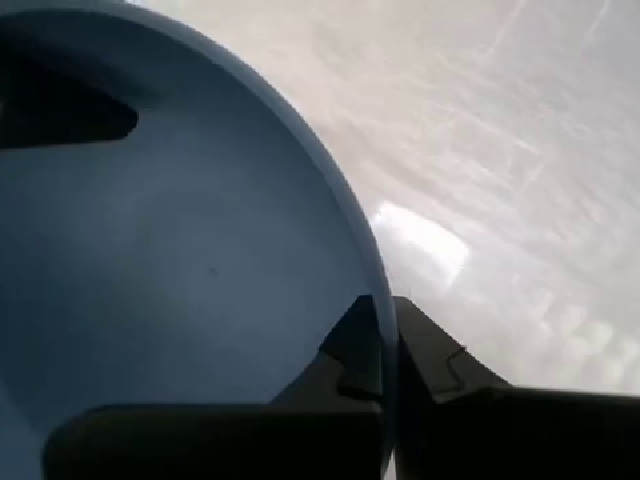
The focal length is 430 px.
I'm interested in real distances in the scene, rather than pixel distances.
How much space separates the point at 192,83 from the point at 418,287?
0.534ft

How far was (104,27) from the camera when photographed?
109 mm

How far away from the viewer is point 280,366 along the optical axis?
13.3cm

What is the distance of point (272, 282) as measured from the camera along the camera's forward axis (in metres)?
0.13

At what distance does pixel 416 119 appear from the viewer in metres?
0.25

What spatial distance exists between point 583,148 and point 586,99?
0.094ft

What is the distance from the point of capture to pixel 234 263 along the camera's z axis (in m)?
0.14

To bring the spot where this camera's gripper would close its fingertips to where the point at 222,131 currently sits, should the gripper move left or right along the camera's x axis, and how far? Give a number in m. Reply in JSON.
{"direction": "left", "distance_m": 0.041}

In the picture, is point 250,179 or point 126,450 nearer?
point 126,450

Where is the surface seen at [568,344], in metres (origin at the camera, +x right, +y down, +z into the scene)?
(0.127, 0.053, 0.217)

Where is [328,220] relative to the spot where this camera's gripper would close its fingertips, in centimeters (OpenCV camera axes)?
(-1.1, -2.5, 1.1)

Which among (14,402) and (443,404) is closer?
(443,404)

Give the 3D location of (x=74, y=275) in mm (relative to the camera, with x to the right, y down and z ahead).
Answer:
(-82, 12, 147)

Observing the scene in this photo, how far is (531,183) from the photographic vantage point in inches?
9.21

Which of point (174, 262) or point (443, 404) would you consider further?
point (174, 262)

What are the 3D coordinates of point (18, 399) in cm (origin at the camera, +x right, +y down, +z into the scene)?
(-9.6, 5.1, 14.0)

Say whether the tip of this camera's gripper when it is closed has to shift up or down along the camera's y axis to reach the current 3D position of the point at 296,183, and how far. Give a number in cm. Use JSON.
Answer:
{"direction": "up", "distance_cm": 3.6}

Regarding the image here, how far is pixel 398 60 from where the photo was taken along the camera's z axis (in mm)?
262

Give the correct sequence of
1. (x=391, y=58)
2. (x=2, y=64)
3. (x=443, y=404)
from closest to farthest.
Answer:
(x=443, y=404) → (x=2, y=64) → (x=391, y=58)

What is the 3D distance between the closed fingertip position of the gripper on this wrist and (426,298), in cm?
13.4

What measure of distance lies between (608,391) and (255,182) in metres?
0.20

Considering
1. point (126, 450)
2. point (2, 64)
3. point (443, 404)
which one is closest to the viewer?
point (126, 450)

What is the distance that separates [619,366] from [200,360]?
0.20 m

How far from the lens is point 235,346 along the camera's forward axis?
139 mm

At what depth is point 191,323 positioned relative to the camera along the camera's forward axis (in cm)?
14.3

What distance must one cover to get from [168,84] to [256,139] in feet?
0.09

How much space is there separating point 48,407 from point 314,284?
96mm
